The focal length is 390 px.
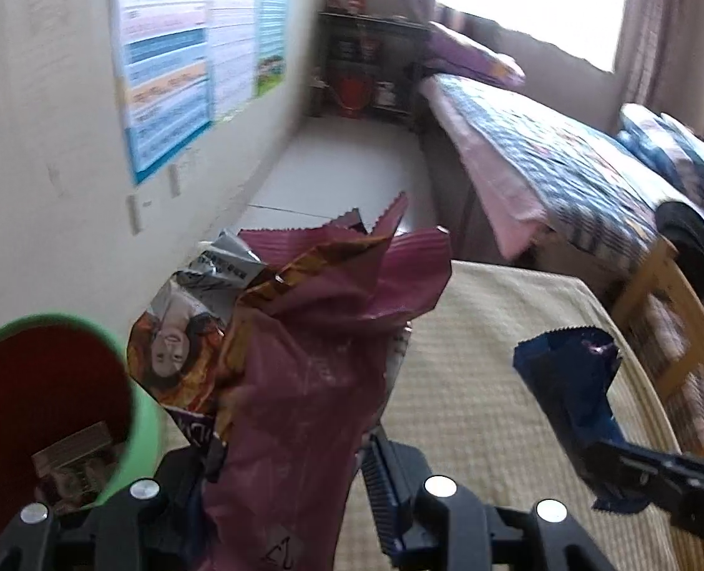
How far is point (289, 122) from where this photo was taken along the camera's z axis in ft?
6.134

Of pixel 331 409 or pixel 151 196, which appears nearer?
pixel 331 409

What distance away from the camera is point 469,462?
0.287m

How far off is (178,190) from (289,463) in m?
0.908

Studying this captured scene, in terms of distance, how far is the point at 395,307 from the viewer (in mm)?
89

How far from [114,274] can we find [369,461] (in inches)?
28.20

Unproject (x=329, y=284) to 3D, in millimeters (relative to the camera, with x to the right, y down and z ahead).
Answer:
(-5, 0, 84)

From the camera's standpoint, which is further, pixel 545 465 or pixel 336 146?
pixel 336 146

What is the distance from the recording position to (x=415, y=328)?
39.6 cm

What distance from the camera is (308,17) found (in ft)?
5.775

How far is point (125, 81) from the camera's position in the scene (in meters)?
0.526

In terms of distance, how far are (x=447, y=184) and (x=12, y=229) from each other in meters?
1.331

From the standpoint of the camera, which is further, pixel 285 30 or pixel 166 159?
pixel 285 30

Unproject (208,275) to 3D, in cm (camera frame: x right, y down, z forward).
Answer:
(-3.4, -0.3, 8.8)

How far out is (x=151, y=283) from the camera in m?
0.795

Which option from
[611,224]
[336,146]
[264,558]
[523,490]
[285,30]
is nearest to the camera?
[264,558]

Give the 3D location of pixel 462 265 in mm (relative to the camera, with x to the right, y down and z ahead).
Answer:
(148, -28, 497)

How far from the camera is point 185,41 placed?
68.0cm

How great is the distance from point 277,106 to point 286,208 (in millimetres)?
544

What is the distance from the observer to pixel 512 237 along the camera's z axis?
0.693 meters

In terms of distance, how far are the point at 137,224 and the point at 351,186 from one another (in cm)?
109.0

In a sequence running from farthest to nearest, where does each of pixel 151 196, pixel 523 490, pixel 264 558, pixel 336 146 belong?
pixel 336 146
pixel 151 196
pixel 523 490
pixel 264 558

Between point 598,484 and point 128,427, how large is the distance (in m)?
0.450
